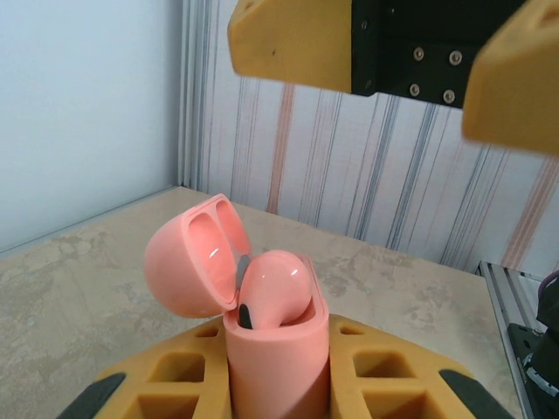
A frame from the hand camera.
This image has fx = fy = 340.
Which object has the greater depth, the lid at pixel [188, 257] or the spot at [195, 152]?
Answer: The spot at [195, 152].
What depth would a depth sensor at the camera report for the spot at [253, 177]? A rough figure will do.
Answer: ~85 cm.
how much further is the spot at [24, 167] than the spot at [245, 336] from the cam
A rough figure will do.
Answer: ~54 cm.
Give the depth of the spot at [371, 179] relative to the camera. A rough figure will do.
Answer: ~74 cm.
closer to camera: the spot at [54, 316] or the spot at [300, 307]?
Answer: The spot at [300, 307].
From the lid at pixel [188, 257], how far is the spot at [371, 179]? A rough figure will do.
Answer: ~71 cm.
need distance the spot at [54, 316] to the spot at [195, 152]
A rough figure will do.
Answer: ~56 cm.
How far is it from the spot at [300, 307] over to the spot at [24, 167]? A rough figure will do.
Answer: ~70 cm.
